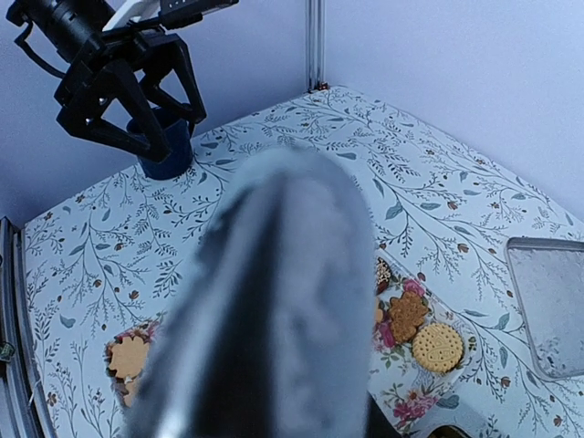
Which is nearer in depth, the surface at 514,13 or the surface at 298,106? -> the surface at 514,13
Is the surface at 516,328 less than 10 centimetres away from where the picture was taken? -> no
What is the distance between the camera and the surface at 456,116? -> 49.0 centimetres
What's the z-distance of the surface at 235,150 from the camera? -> 48.4 centimetres
